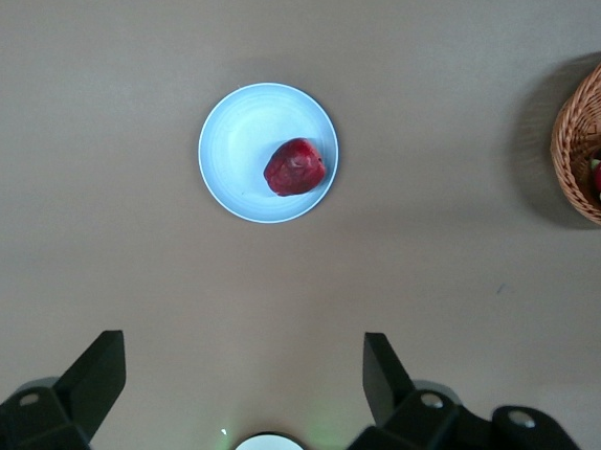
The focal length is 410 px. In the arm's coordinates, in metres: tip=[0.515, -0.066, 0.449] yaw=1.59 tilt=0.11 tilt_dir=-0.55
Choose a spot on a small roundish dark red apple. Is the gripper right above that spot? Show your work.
Small roundish dark red apple: pixel (294, 170)
Where the gripper would land: (278, 196)
Gap right in the image ≈ 0.023 m
Gap up in the image ≈ 0.039 m
Image right, in the arm's axes = (cos(yaw), sin(yaw)) = (cos(1.59), sin(1.59)) = (-0.019, 1.000)
Image up, in the arm's axes = (-sin(yaw), cos(yaw)) = (-1.000, -0.019)
Move = gap right · image right + gap up · image up = 0.023 · (-0.019, 1.000) + 0.039 · (-1.000, -0.019) = (-0.039, 0.022) m
New position = tip + move = (0.515, -0.066) + (-0.039, 0.022) = (0.476, -0.044) m
Length of the move = √((-0.039)² + 0.022²) = 0.045 m
Lined up (within 0.02 m)? 0.045 ≥ 0.02, so no
